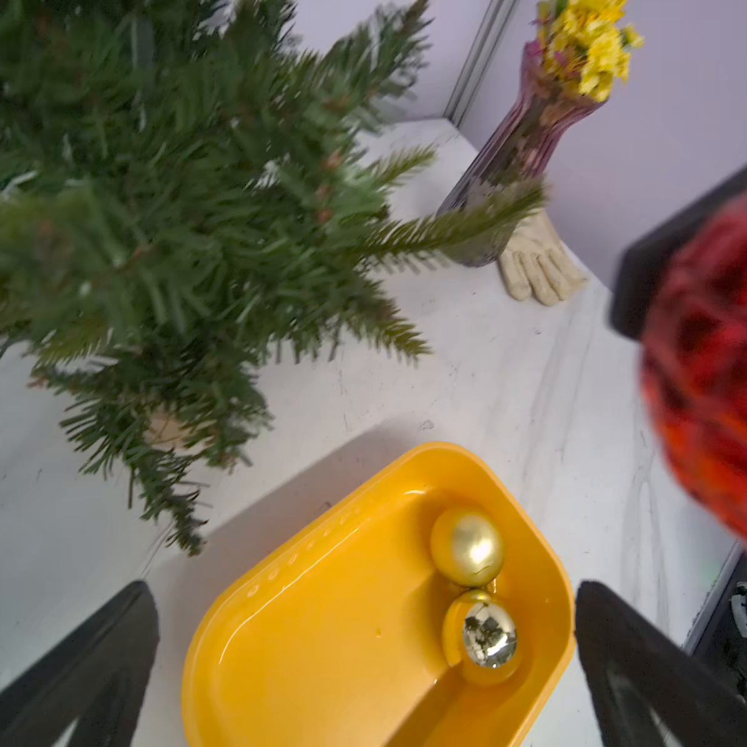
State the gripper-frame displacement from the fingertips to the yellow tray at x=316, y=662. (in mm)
left: 39 millimeters / down: 212 millimeters / forward: 109 millimeters
